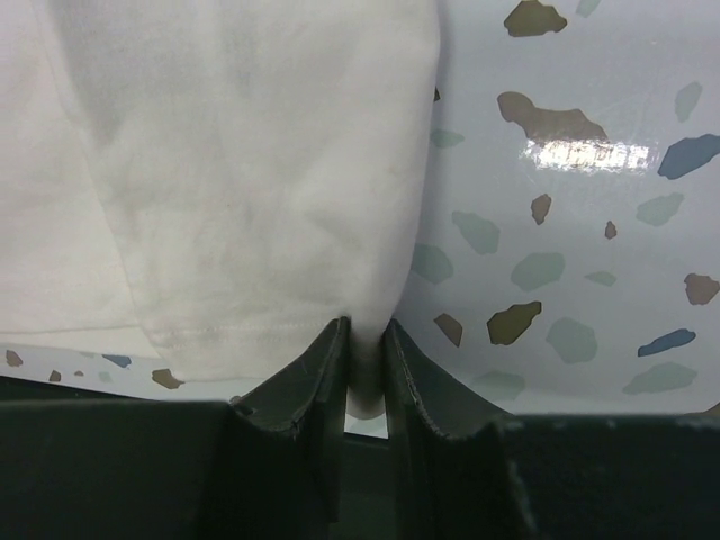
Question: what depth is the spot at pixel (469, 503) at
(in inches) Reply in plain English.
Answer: The range from the camera to the spot at pixel (469, 503) is 1.5 in.

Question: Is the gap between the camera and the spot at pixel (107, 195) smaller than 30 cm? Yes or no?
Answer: Yes

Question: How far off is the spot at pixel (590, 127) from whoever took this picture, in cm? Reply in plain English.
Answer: The camera sees the spot at pixel (590, 127) at a depth of 10.9 cm.

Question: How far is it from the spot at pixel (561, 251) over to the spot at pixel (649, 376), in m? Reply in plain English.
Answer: The direct distance between the spot at pixel (561, 251) and the spot at pixel (649, 376) works out to 0.054 m.

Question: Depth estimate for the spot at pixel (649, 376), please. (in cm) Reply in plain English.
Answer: From where the picture was taken, the spot at pixel (649, 376) is about 14.0 cm away.

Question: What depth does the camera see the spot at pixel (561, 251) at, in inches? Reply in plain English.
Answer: The range from the camera to the spot at pixel (561, 251) is 5.0 in.

